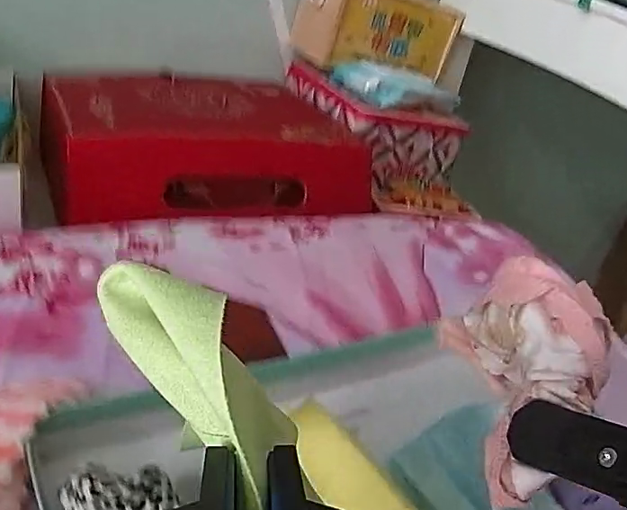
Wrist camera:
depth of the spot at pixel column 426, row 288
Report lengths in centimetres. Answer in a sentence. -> The spot at pixel column 426, row 288 has a depth from the camera of 43.6 cm.
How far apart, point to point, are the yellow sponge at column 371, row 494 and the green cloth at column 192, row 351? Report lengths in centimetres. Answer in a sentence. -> The real-world distance between the yellow sponge at column 371, row 494 and the green cloth at column 192, row 351 is approximately 9.3 cm.
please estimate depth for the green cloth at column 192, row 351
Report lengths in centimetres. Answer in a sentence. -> Looking through the camera, the green cloth at column 192, row 351 is about 12.2 cm away.
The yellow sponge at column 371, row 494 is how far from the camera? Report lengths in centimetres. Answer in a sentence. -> The camera sees the yellow sponge at column 371, row 494 at a depth of 17.5 cm.
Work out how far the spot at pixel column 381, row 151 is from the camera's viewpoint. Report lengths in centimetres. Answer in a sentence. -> The estimated depth of the spot at pixel column 381, row 151 from the camera is 70.1 cm.
